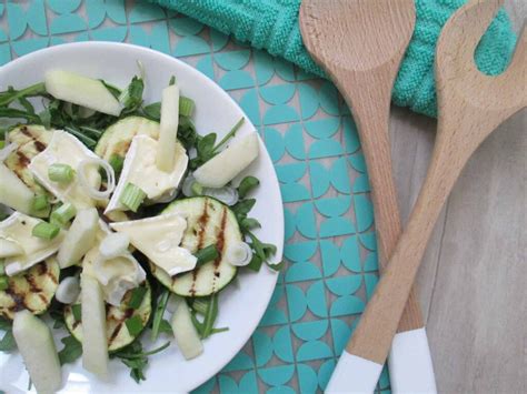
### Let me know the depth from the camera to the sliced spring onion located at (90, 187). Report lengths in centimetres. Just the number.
57.3

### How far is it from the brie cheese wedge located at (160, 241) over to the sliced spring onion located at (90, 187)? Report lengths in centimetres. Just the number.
5.2

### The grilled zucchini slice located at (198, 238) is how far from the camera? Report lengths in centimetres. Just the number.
58.1

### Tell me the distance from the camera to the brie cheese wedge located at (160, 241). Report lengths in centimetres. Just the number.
57.2

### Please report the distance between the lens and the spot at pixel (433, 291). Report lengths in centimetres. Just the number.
63.2

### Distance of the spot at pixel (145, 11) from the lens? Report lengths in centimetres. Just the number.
63.4

